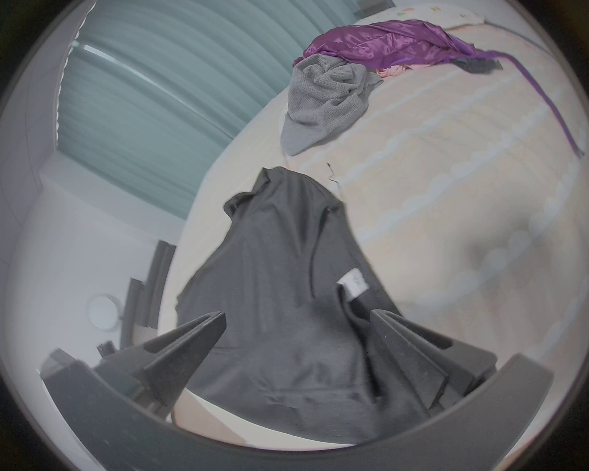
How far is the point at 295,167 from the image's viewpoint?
26.2 cm

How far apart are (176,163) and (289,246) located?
6.690 feet

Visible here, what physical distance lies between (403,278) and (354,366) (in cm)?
7.9

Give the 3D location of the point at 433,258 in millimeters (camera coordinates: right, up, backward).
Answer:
(105, -18, -96)

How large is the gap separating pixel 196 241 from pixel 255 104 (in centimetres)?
126.9

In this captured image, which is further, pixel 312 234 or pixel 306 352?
pixel 312 234

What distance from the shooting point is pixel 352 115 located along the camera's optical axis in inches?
7.82

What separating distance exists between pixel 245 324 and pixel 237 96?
1.579m

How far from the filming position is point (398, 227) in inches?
4.85

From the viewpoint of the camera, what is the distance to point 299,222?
19.3 centimetres

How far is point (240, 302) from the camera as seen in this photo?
220mm

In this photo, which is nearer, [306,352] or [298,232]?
[306,352]

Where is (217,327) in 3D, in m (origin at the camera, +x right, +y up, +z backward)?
(-0.045, -0.054, -0.079)

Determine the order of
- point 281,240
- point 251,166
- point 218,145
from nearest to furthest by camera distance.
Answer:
1. point 281,240
2. point 251,166
3. point 218,145

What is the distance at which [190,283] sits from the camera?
40.2 cm

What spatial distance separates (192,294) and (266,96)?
4.873 ft

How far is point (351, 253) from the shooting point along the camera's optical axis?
141 mm

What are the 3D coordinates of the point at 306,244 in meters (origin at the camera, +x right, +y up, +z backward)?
(0.014, -0.011, -0.178)

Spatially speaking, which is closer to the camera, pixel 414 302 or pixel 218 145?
pixel 414 302

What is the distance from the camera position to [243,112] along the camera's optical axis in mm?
1150

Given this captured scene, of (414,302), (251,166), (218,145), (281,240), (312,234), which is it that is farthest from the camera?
(218,145)

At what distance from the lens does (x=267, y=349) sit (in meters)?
0.158

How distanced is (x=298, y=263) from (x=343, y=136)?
0.654ft
